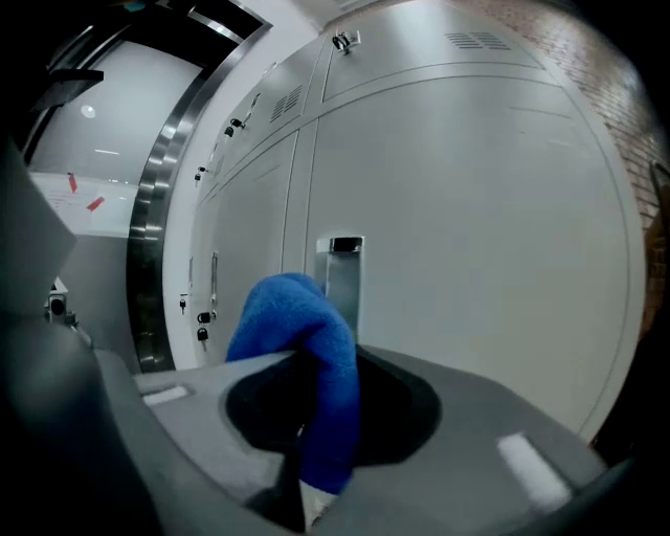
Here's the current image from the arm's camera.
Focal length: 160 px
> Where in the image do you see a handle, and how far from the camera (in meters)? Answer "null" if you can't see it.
(342, 275), 0.12 metres
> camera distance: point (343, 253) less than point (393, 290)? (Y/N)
N
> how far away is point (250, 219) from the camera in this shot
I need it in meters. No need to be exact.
0.20
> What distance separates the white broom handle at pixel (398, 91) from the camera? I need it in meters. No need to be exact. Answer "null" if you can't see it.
null
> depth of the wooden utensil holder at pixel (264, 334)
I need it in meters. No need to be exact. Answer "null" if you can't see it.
null
